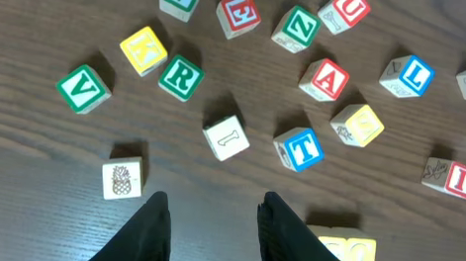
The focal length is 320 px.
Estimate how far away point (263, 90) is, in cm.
31.7
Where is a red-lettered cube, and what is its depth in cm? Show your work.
Position in the image: (325, 78)
Edge pixels: (308, 69), (340, 92)
Size in pixels = √((340 - 308)² + (92 - 69)²) = 39 px
Real size ≈ 3.6 cm
Depth = focal length × real size / size in pixels = 320 × 3.6 / 39 = 29.5 cm
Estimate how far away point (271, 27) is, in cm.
32.2
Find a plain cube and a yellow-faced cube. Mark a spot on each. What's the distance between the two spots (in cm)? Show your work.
Plain cube: at (226, 136), depth ≈ 27.9 cm
Yellow-faced cube: at (142, 47), depth ≈ 27.2 cm
Difference across the image ≈ 10.4 cm
Depth difference = 27.9 - 27.2 = 0.7 cm
Total distance = √(difference across the image² + depth difference²) = √(10.4² + 0.7²) = 10.4 cm
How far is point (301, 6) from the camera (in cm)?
32.8
